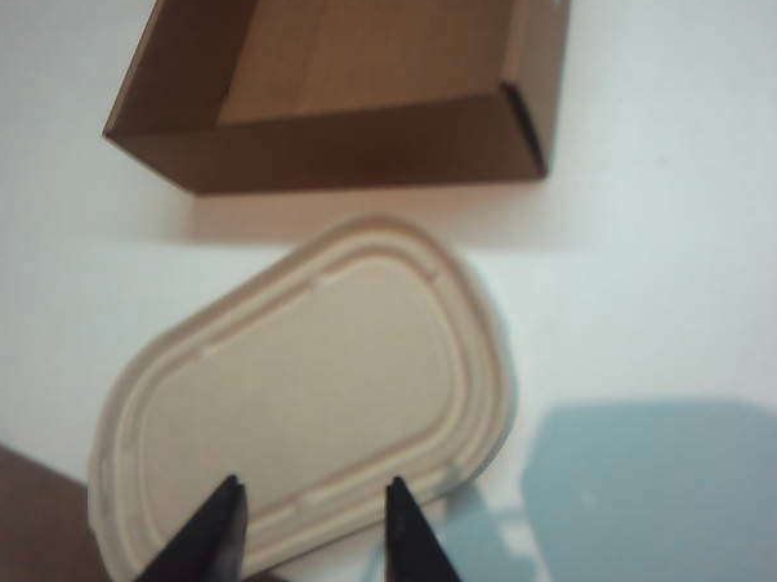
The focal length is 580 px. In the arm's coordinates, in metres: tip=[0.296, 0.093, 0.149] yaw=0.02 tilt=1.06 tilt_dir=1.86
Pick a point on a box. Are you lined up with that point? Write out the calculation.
Box: at (340, 72)
Spot straight below the gripper: (509, 531)
Offset right in the image ≈ -0.071 m
Offset up in the image ≈ 0.229 m
Image right, in the arm's axes = (cos(yaw), sin(yaw)) = (cos(0.02), sin(0.02)) = (1.000, 0.020)
Image up, in the arm's axes = (-sin(yaw), cos(yaw)) = (-0.020, 1.000)
Move = offset right × image right + offset up × image up = -0.071 × (1.000, 0.020) + 0.229 × (-0.020, 1.000) = (-0.076, 0.228) m
Target = tip + move = (0.296, 0.093) + (-0.076, 0.228) = (0.220, 0.321) m
Distance to move = √((-0.076)² + 0.228²) = 0.240 m
Lined up (within 0.02 m)? 0.240 ≥ 0.02, so no
